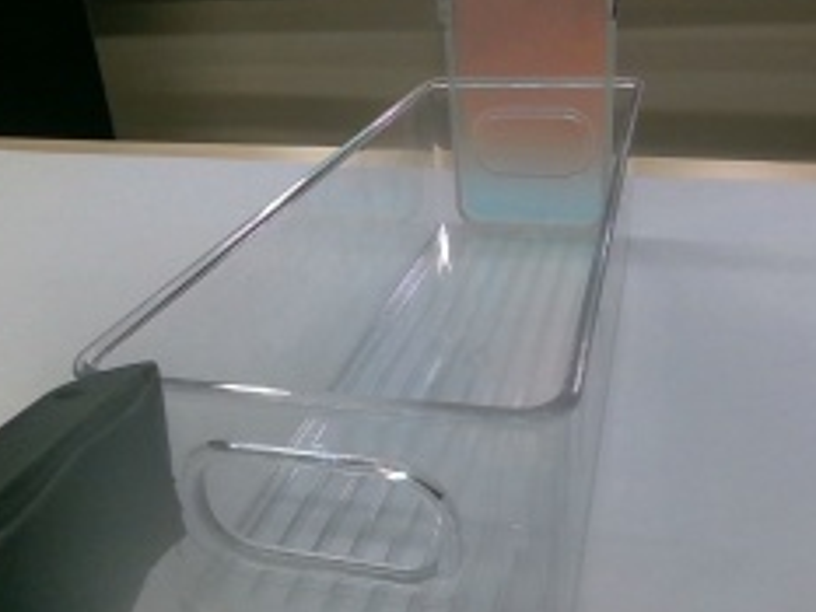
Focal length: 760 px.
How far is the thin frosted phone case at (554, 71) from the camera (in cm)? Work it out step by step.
Physical size ≈ 7.0 cm
Edges: (453, 71), (611, 71)
Apparent size = 611 - 453 = 158 px
Depth = focal length · physical size / apparent size = 760 · 7.0 / 158 = 33.7 cm
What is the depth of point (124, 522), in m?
0.08
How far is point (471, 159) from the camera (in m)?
0.36
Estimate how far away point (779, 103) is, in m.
1.43
